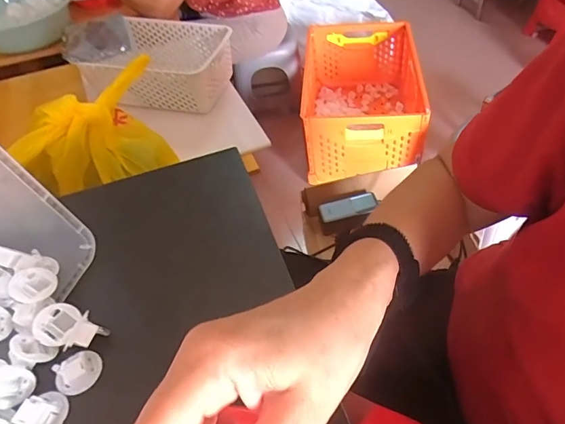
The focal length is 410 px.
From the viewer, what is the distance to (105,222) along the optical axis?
0.69m

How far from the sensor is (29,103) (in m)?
1.05

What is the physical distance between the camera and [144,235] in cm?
70.1

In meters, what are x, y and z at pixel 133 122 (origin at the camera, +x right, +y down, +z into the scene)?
(-0.271, -0.166, 0.793)

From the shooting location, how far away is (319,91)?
1.83 metres

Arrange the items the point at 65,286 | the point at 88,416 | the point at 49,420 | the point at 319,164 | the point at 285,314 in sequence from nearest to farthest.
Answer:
the point at 285,314
the point at 49,420
the point at 65,286
the point at 88,416
the point at 319,164

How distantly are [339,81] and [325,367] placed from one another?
1.82 metres

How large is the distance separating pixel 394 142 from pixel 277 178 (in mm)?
435

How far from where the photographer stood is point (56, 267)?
15.56 inches

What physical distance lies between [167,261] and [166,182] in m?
0.14

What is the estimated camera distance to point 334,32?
168.8cm

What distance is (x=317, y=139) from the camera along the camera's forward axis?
1308 mm

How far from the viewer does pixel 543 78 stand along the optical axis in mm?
226

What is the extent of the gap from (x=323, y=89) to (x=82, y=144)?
50.85 inches

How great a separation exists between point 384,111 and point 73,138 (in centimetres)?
132.3

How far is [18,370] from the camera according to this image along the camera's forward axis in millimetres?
335

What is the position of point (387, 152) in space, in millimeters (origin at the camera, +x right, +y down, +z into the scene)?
(353, -200, 1323)

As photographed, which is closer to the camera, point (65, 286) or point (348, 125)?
point (65, 286)

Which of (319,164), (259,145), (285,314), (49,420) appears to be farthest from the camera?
(319,164)

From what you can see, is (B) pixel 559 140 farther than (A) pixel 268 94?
No

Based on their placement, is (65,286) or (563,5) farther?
(563,5)

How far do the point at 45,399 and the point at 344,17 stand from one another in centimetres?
194.4

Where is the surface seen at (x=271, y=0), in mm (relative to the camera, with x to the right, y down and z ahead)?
(-32, -723, 1404)
